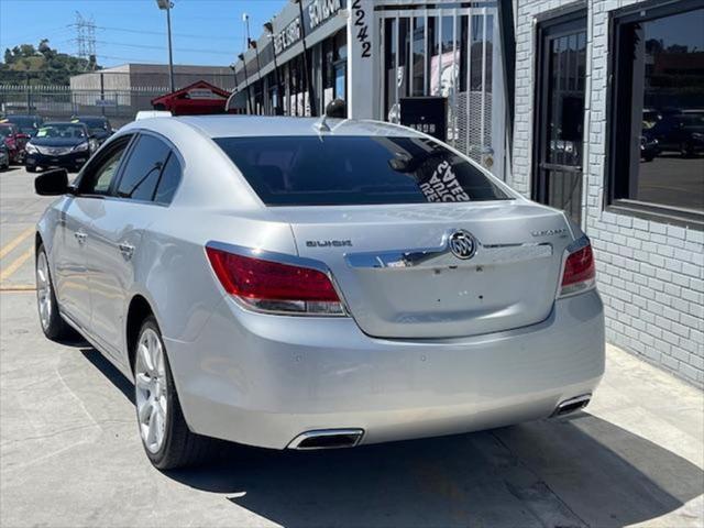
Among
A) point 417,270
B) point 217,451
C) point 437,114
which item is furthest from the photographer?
point 437,114

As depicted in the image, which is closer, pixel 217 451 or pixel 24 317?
pixel 217 451

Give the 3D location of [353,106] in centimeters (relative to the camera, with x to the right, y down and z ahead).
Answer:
(2, -186, 999)

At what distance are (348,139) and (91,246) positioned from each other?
64.3 inches

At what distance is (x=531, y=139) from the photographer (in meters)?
7.66

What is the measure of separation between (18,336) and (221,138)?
3.27 metres

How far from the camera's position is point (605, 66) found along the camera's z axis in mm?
6195

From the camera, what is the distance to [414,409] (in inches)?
129

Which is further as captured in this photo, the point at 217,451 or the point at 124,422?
the point at 124,422

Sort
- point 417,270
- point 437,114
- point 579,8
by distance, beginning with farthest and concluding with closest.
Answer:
point 437,114, point 579,8, point 417,270

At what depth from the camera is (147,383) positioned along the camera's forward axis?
13.4ft

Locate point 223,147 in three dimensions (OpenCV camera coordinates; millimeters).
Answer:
(-610, -553, 4039)

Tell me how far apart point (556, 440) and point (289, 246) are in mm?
2089

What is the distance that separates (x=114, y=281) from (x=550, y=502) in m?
2.40

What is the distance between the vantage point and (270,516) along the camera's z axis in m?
3.64

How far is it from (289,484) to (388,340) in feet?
3.60

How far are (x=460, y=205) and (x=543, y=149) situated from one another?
4.03 meters

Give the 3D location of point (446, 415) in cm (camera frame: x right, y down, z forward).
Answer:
(37, 60, 337)

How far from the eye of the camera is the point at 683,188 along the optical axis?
5.58 metres

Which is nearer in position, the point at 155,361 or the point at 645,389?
the point at 155,361

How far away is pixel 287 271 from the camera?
3.22 m

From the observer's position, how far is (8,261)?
32.9 feet

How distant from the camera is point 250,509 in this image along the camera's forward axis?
3.70 m
